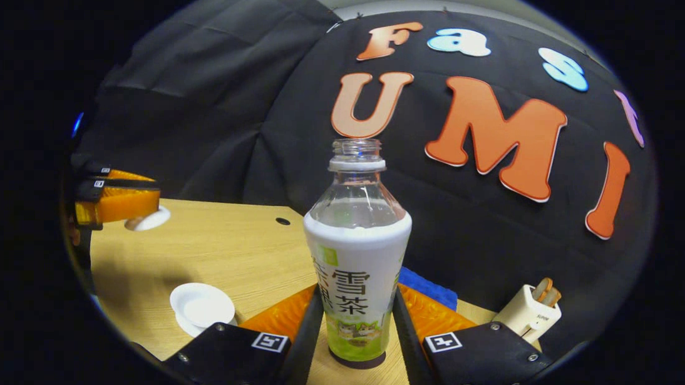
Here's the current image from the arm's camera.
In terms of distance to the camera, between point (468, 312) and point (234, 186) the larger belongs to point (234, 186).
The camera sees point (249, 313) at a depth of 22.3 cm.
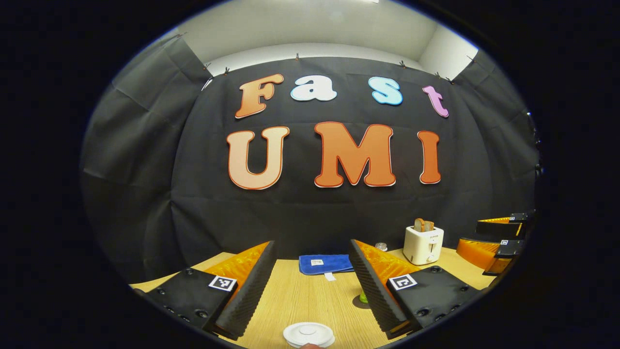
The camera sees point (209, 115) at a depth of 65.1 cm.
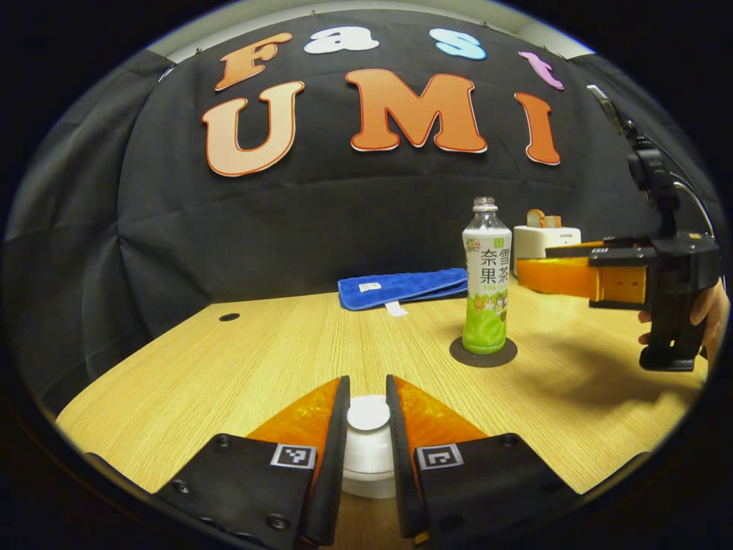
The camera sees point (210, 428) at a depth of 17.2 cm.
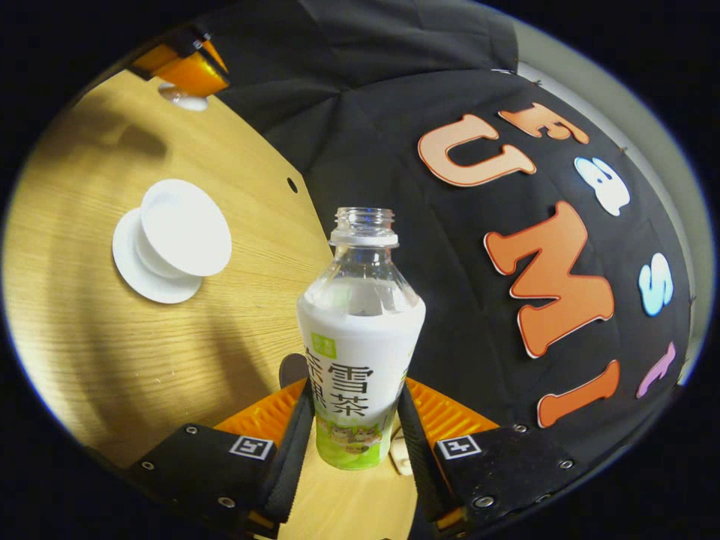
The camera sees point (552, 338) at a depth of 38.3 cm.
